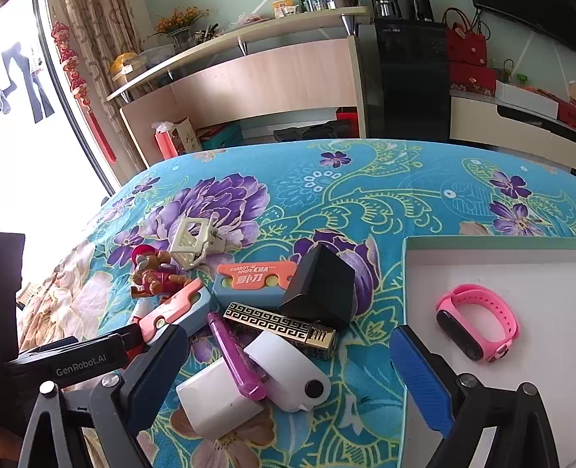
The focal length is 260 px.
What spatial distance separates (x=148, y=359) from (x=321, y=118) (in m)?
1.630

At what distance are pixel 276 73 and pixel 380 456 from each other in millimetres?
1513

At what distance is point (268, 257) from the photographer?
23.4cm

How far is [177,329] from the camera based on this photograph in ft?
0.317

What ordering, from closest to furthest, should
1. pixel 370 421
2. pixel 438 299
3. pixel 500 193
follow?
1. pixel 370 421
2. pixel 438 299
3. pixel 500 193

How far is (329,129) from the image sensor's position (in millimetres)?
997

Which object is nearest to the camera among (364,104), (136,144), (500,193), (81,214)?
(500,193)

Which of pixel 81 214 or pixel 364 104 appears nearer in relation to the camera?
pixel 364 104

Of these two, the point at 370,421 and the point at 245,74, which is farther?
the point at 245,74

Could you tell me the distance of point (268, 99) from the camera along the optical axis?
133.5cm

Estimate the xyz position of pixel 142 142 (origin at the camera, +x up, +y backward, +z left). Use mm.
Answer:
(555, -1248, 848)

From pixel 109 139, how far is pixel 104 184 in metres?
0.330

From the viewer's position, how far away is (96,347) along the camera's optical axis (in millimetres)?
108

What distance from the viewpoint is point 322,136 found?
1.023 metres

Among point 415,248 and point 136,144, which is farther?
point 136,144

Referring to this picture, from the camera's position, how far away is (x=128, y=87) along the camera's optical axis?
0.984 m

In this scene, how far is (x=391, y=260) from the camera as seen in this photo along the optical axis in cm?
20.3

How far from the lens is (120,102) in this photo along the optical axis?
1.121 m

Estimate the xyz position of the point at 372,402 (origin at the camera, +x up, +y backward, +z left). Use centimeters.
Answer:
(-10.0, -12.2, -5.2)

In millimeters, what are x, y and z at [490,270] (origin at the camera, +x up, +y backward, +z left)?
(-26, -163, -171)

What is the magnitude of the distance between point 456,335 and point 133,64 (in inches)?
63.08

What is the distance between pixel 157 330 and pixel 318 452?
0.487ft

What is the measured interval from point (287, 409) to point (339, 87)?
1.408 meters
